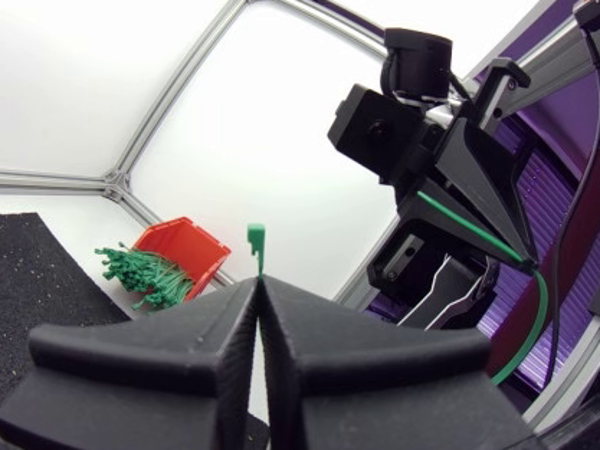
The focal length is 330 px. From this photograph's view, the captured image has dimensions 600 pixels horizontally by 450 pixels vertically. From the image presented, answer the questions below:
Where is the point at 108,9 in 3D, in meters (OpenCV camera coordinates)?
(-0.369, -0.426, 0.459)

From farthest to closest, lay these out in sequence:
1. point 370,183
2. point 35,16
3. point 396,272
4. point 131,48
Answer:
point 370,183, point 131,48, point 35,16, point 396,272

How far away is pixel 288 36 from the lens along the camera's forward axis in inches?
31.25

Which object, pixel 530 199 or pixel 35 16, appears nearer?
pixel 35 16

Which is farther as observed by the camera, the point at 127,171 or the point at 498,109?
the point at 127,171

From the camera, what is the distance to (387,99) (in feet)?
0.578

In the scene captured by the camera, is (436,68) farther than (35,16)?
No

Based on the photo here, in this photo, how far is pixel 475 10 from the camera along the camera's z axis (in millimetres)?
437

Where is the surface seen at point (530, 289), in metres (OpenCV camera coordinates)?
(1.915, 0.572, 2.176)

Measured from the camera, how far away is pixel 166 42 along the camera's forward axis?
2.250 feet

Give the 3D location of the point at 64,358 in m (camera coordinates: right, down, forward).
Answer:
(-0.033, 0.020, 0.035)

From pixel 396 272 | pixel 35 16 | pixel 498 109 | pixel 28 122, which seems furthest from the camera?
pixel 28 122

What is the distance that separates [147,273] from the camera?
0.484m

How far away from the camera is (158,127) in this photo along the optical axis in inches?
33.32

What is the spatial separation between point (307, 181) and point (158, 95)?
0.487m

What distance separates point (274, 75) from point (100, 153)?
1.714 ft

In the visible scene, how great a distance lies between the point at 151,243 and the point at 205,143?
35.9 cm

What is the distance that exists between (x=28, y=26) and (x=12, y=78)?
0.331ft

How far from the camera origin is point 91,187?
738 mm

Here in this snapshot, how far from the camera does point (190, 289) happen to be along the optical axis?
58.2cm

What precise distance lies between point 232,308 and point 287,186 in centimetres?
76.9

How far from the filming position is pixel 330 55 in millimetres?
790

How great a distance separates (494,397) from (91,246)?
27.66 inches
